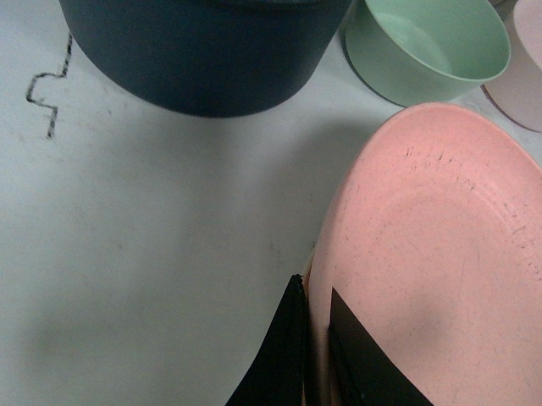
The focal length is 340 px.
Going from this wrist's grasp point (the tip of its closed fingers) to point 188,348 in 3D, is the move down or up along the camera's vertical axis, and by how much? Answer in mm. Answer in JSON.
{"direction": "down", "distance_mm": 39}

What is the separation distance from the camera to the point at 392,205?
0.153 m

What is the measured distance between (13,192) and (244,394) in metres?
0.149

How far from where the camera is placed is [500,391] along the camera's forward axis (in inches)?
5.89

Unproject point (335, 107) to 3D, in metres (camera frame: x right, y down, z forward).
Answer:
(0.044, -0.068, 0.230)

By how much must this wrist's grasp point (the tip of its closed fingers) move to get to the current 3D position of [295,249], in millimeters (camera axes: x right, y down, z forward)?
(4, 1, 78)

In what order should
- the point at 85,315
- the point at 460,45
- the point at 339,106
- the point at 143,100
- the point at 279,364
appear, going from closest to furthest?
the point at 279,364 < the point at 85,315 < the point at 143,100 < the point at 339,106 < the point at 460,45

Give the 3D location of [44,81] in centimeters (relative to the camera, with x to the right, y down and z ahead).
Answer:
(-11.9, -6.7, 17.7)

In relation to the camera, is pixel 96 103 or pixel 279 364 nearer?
pixel 279 364

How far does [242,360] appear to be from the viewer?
0.490ft

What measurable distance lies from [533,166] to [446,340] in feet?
0.365

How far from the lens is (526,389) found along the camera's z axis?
15.8 centimetres

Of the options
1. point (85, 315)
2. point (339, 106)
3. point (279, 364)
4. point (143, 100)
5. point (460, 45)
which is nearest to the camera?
point (279, 364)

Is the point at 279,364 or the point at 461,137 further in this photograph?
the point at 461,137

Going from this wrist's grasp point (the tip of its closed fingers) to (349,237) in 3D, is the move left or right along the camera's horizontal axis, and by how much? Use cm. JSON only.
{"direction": "right", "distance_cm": 2.2}

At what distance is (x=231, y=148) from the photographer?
0.194m

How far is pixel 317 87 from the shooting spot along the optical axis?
0.763 feet

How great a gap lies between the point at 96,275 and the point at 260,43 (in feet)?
0.405

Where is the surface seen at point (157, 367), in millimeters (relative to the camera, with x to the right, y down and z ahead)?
(-47, 66, 139)

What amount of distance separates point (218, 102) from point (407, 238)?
0.391 feet

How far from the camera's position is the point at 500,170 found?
18.4cm

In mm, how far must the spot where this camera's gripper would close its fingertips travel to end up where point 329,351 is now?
29

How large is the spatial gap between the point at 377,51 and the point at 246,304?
0.179m

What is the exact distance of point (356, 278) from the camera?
0.129 meters

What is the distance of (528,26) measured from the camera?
0.301 metres

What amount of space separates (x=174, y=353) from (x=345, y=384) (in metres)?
0.098

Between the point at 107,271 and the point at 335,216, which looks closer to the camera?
the point at 335,216
